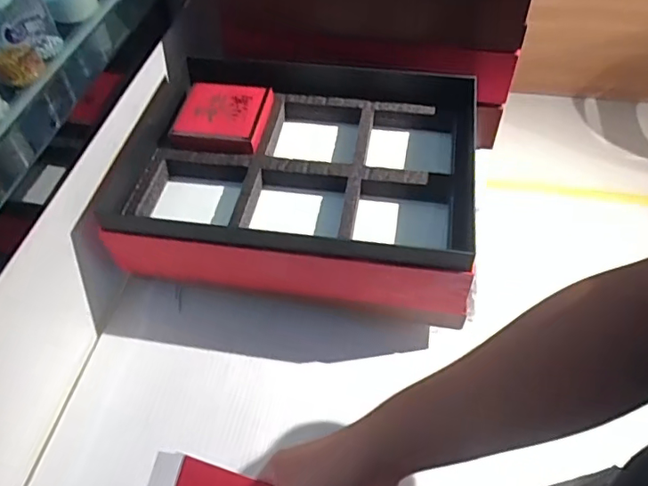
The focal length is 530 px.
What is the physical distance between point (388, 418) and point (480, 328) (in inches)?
77.61

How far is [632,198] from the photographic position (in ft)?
6.633

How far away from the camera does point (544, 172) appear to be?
2030 mm

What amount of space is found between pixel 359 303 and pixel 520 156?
1.724 meters

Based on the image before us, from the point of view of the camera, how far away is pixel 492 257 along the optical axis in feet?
7.108

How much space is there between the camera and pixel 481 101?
65.6 centimetres

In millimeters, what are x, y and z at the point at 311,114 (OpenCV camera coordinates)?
(-15, -157, 654)

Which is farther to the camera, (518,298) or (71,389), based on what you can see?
(518,298)

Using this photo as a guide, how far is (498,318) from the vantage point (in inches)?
88.88

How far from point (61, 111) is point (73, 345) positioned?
0.819 ft

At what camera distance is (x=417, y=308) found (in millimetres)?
513

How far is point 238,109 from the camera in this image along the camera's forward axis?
60.4cm

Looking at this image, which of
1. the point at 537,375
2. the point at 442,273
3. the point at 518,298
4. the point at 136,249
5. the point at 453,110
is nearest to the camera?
the point at 537,375

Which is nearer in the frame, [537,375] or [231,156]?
[537,375]

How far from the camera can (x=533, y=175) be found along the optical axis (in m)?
2.022

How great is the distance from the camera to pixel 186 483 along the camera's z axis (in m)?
0.390

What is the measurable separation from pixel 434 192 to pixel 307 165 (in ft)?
0.459

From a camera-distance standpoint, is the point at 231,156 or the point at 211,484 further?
the point at 231,156

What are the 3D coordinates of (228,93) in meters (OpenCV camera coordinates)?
(-0.110, -0.173, 0.617)

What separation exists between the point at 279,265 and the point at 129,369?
198 mm

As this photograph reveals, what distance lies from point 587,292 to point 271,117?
416mm

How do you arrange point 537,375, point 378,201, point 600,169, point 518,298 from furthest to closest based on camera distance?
point 518,298
point 600,169
point 378,201
point 537,375

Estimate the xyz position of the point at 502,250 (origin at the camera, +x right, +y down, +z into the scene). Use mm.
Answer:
(718, 30, 2151)
